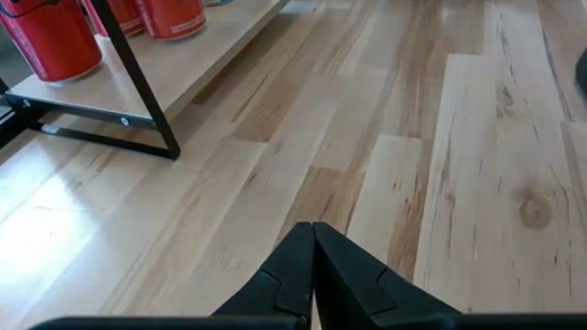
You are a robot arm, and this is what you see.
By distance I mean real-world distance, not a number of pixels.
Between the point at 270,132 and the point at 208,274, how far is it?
Around 14.7 centimeters

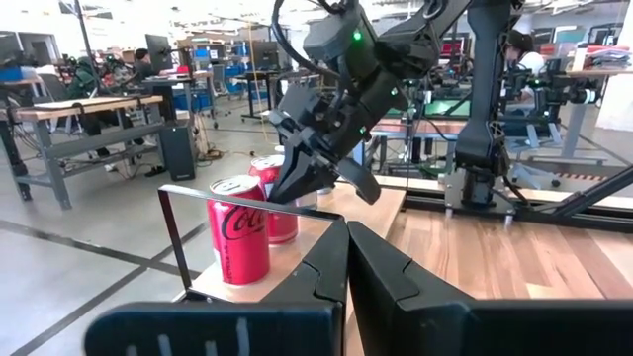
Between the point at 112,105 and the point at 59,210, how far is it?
Around 106.0 centimeters

